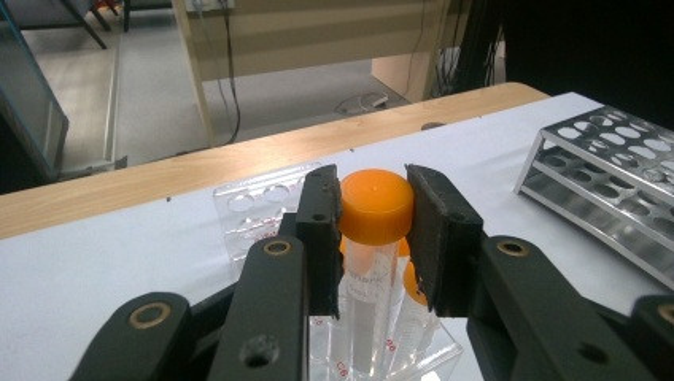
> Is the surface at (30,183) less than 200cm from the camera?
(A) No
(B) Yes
B
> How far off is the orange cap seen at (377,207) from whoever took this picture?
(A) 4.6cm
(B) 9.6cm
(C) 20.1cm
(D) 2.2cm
B
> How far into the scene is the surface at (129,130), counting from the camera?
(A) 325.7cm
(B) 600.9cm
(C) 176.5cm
C
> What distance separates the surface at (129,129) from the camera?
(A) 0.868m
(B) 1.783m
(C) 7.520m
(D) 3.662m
B
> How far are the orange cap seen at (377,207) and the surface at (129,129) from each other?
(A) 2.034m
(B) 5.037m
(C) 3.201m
A
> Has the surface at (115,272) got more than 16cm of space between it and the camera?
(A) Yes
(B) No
A
